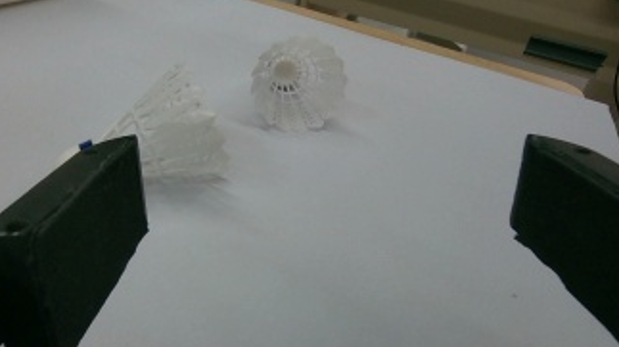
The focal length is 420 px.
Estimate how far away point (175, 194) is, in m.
0.213
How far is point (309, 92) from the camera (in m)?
0.279
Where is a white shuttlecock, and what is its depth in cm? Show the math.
Position in the image: (299, 79)
Endpoints: (253, 84), (343, 84)
Apparent span = 343 - 253 = 90 px
Physical span ≈ 6.0 cm
Distance = focal length · physical span / apparent span = 420 · 6.0 / 90 = 28.0 cm
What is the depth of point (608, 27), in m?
1.201
